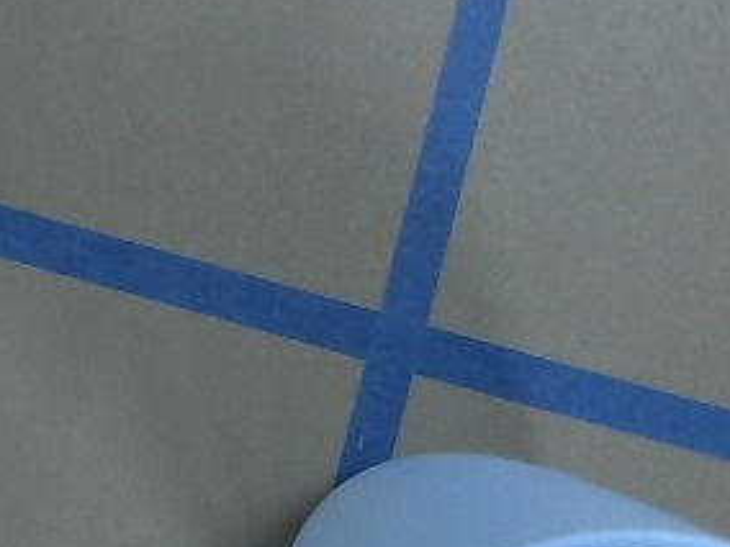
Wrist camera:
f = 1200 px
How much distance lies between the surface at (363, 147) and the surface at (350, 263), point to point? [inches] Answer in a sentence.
The surface at (363, 147) and the surface at (350, 263) sit about 0.9 in from each other.
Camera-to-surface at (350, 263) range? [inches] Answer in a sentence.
The depth of the surface at (350, 263) is 9.5 in.
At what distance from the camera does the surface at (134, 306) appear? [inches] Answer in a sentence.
Seen from the camera, the surface at (134, 306) lies at a depth of 9.2 in.
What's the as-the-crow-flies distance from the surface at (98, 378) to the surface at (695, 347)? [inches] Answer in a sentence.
The distance from the surface at (98, 378) to the surface at (695, 347) is 4.7 in.
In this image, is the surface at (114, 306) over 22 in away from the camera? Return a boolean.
False
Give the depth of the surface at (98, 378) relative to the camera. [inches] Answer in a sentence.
The estimated depth of the surface at (98, 378) from the camera is 9.2 in.
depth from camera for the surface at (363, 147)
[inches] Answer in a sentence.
In camera coordinates, the surface at (363, 147) has a depth of 9.5 in.
